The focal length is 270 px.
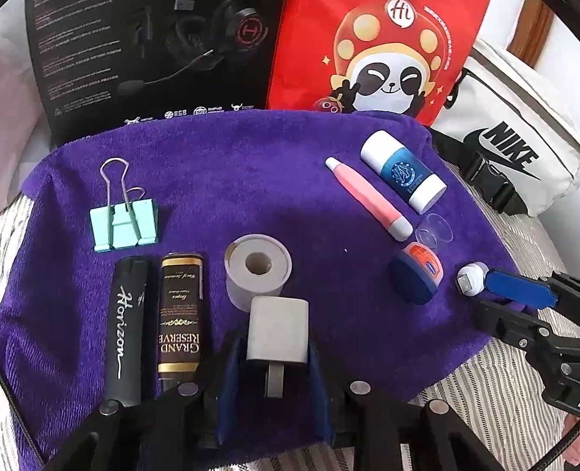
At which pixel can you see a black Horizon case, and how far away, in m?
(126,330), 0.101 m

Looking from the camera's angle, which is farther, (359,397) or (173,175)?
(173,175)

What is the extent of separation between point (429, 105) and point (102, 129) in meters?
0.367

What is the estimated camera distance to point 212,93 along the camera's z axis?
0.207 meters

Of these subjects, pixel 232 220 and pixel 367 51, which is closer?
pixel 232 220

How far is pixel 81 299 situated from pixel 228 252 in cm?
9.4

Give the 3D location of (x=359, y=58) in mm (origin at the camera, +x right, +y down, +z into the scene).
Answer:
(67, -168, 202)

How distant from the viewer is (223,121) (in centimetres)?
18.5

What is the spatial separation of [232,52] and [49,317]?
0.754ft

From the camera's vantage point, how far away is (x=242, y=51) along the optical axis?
18.4cm

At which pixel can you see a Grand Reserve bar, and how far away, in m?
[181,312], 0.114 m

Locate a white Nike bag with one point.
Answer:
(511, 144)

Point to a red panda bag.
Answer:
(377, 45)

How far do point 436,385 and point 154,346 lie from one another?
0.166 m

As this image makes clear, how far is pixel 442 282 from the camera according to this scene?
17.1 centimetres

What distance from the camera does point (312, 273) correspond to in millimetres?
154

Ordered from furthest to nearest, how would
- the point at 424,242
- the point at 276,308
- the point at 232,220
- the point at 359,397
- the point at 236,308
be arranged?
the point at 424,242, the point at 232,220, the point at 236,308, the point at 276,308, the point at 359,397

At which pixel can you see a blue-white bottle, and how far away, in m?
(403, 176), 0.200 m

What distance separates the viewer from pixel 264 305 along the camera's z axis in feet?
0.354

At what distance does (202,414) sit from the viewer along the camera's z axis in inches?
2.45

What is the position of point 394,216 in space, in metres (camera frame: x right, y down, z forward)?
(0.076, -0.015, 0.182)

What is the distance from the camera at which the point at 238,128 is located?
191 mm

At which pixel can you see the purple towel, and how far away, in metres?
[234, 178], 0.187 metres
